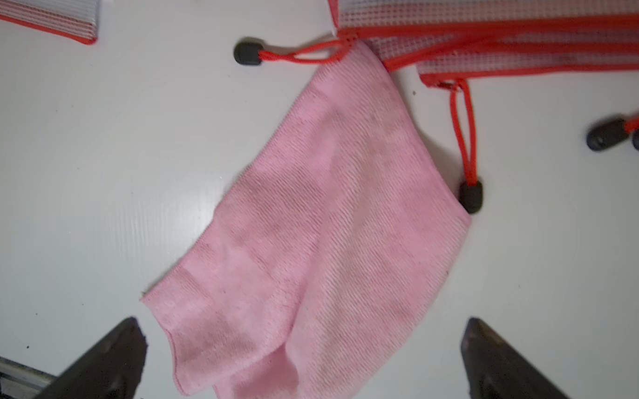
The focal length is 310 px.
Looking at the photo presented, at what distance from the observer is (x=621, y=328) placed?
24.1 centimetres

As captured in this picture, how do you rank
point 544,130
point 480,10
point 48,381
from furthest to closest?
point 48,381 > point 544,130 > point 480,10

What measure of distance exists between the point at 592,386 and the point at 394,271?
162mm

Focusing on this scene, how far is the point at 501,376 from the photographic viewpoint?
0.09m

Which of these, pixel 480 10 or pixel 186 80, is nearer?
pixel 480 10

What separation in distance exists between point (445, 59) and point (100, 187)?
0.28m

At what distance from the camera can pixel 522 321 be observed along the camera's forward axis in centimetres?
24.6

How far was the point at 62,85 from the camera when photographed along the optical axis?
0.734 ft

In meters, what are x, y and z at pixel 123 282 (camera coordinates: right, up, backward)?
(-0.178, -0.069, -0.277)

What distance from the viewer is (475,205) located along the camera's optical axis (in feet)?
0.71

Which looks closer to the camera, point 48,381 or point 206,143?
point 206,143

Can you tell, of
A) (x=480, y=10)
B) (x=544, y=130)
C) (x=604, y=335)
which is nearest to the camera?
(x=480, y=10)

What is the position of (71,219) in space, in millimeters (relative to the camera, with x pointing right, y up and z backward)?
(-219, -16, -262)

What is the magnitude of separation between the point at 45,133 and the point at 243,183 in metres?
0.17

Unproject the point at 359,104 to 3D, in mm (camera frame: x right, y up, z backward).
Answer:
(25, 58, -201)

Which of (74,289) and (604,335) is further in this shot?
(74,289)

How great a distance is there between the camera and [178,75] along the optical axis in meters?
0.21

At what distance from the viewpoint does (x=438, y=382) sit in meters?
0.27

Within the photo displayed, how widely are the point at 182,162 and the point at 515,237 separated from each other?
0.801 ft

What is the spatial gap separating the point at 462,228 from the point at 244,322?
182 mm

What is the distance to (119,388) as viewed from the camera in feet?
0.29

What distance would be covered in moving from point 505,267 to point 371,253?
3.62 inches

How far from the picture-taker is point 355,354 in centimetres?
24.3
